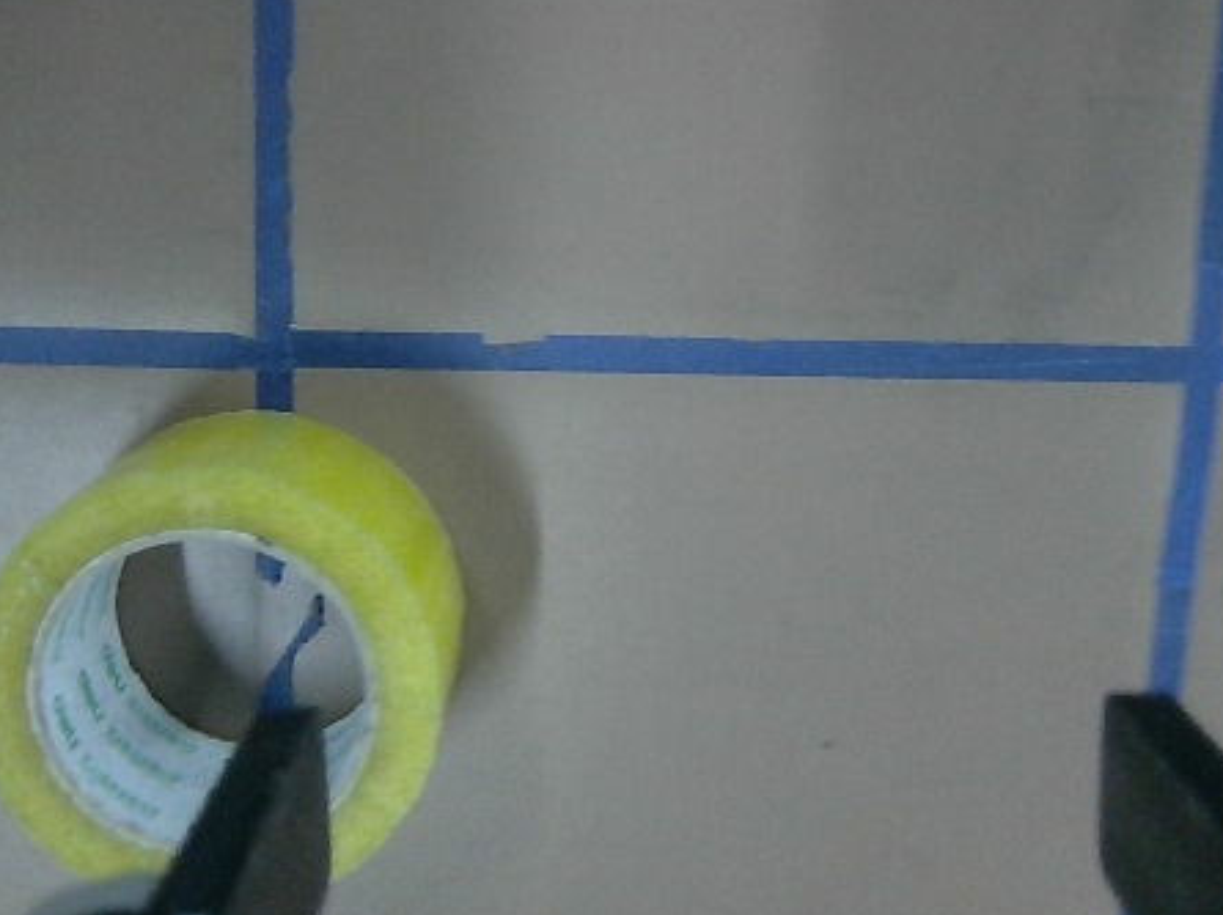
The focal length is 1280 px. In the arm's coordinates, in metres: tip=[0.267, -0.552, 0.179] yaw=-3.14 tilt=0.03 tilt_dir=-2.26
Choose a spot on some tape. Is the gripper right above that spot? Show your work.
Tape: pixel (100, 770)
Spot straight below the gripper: (649, 437)
Error right in the image: about -0.138 m
Error up in the image: about -0.074 m
Image right, in the arm's axes = (cos(yaw), sin(yaw)) = (cos(-3.14), sin(-3.14)) = (-1.000, -0.002)
Image up, in the arm's axes = (-sin(yaw), cos(yaw)) = (0.002, -1.000)
Move = error right * image right + error up * image up = -0.138 * (-1.000, -0.002) + (-0.074) * (0.002, -1.000) = (0.138, 0.074) m
Goal = tip + move = (0.267, -0.552) + (0.138, 0.074) = (0.405, -0.478) m
Length of the move = sqrt(0.138^2 + 0.074^2) = 0.157 m
Lined up (within 0.02 m)? 0.157 >= 0.02, so no
